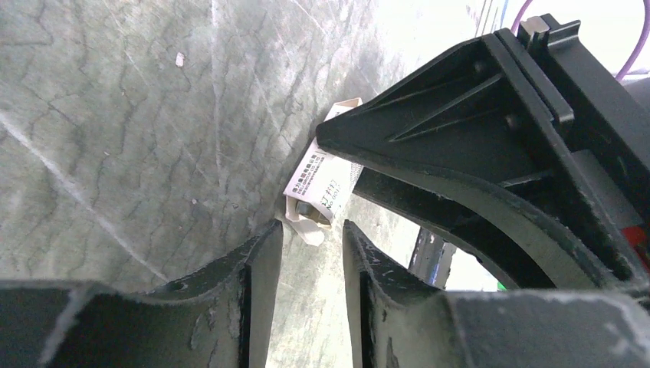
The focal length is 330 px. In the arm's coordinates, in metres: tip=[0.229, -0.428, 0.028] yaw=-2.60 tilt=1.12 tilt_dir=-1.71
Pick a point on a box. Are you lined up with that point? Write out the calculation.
Box: pixel (319, 188)
Going straight down, the gripper lands at: (310, 224)
Error right in the image ≈ 0.004 m
Error up in the image ≈ 0.017 m
Image right, in the arm's axes = (cos(yaw), sin(yaw)) = (cos(-2.60), sin(-2.60)) = (-0.857, -0.516)
Image up, in the arm's axes = (-sin(yaw), cos(yaw)) = (0.516, -0.857)
Move = error right × image right + error up × image up = 0.004 × (-0.857, -0.516) + 0.017 × (0.516, -0.857) = (0.005, -0.017) m
Goal = tip + move = (0.229, -0.428) + (0.005, -0.017) = (0.234, -0.445) m
Distance to move = √(0.005² + (-0.017)²) = 0.018 m
Lined up (within 0.02 m)? 0.018 < 0.02, so yes
